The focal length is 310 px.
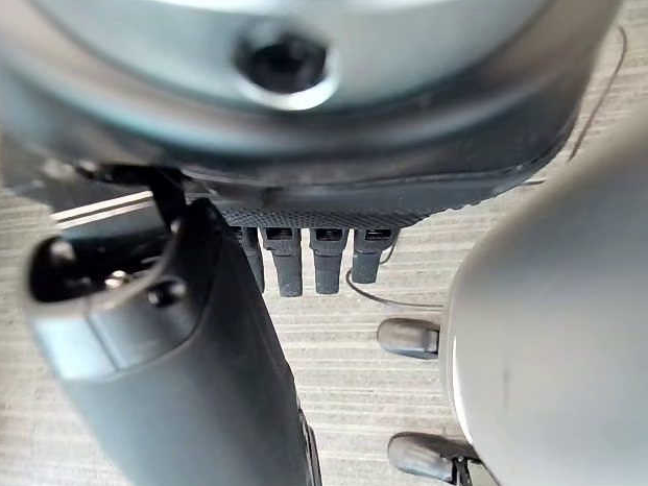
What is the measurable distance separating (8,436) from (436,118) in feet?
4.607

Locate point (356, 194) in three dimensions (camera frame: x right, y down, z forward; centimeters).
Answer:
(0.7, -1.1, 7.1)

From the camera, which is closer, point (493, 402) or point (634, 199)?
point (634, 199)

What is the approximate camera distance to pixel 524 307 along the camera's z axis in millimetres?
105

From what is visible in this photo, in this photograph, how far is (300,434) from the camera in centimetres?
8.2

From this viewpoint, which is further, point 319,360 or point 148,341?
point 319,360

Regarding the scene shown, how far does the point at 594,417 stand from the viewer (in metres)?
0.085

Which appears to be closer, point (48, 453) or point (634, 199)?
point (634, 199)

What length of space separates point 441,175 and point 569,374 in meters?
0.075

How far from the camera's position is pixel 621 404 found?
7.9cm

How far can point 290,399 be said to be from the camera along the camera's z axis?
8.2cm

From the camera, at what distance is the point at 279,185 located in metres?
0.065

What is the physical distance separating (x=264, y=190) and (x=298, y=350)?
0.659m

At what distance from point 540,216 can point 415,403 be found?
603mm

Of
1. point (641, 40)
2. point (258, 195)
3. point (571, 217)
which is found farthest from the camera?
point (641, 40)

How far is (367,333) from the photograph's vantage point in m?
0.642

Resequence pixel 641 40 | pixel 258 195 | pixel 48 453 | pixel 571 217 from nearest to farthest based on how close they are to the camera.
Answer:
pixel 258 195 → pixel 571 217 → pixel 641 40 → pixel 48 453

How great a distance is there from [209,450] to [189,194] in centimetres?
5.1

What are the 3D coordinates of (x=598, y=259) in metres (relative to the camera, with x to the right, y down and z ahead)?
(0.077, 0.005, 0.088)

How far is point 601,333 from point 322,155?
90 mm

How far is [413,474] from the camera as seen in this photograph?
0.603 meters

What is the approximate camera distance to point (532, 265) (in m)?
0.106

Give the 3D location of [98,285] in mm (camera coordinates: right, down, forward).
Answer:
(-37, 7, 52)
